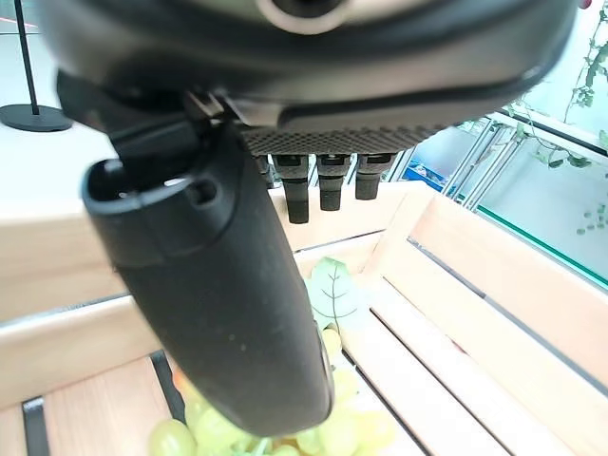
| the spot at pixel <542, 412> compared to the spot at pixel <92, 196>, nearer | the spot at pixel <92, 196> |
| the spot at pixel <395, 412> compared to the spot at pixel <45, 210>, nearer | the spot at pixel <45, 210> |
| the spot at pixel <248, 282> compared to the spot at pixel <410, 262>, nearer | the spot at pixel <248, 282> |
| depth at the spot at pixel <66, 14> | 3.8 cm |
